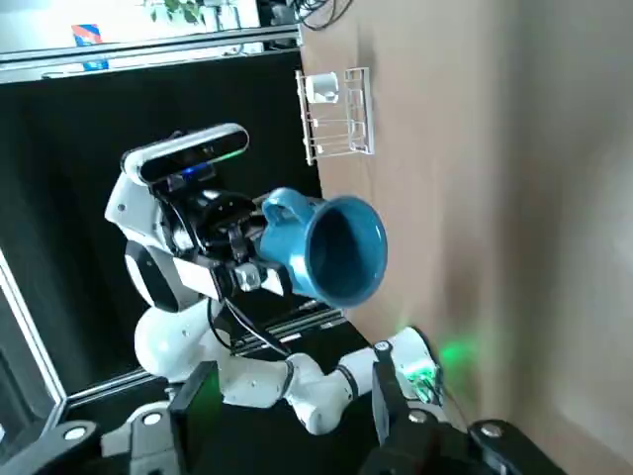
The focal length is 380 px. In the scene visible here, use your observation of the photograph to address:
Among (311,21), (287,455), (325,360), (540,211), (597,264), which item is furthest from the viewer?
(325,360)

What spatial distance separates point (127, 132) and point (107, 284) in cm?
58.0

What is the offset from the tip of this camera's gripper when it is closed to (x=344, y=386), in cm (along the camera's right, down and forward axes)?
(7.7, 32.2, 82.1)

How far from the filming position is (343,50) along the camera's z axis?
111.4cm

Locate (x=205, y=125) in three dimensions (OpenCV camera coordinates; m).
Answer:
(-0.441, -0.447, 1.498)

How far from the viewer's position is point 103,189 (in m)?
1.393

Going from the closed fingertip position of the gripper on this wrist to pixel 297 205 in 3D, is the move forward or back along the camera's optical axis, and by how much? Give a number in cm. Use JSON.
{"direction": "forward", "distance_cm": 10.9}

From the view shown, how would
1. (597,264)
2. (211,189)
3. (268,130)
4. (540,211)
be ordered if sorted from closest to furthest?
(211,189) < (597,264) < (540,211) < (268,130)

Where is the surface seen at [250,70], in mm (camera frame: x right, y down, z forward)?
(-268, -674, 1526)

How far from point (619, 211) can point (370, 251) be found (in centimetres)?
41.0

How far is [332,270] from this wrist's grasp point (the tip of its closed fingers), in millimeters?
153

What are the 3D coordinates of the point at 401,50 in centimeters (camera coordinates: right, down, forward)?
(18.6, -42.1, 85.2)

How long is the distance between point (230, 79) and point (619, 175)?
53.74 inches

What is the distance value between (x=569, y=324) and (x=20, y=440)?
1.858 m

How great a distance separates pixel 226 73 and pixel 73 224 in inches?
31.41

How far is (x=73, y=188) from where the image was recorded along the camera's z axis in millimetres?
1347

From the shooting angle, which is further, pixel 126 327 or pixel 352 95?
pixel 126 327

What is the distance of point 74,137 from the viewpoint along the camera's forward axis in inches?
52.03

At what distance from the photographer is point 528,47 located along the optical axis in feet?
1.831

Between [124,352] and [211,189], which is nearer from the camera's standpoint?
[211,189]

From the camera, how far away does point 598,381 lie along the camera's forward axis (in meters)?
0.583

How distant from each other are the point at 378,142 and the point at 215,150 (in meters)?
0.746

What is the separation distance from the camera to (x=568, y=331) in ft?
2.011

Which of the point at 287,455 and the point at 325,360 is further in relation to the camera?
the point at 325,360

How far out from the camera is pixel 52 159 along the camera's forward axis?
1303mm

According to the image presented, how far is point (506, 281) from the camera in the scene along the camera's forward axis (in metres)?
0.717

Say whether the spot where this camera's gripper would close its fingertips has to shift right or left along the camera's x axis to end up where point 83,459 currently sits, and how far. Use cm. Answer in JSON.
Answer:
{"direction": "left", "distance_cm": 5.0}
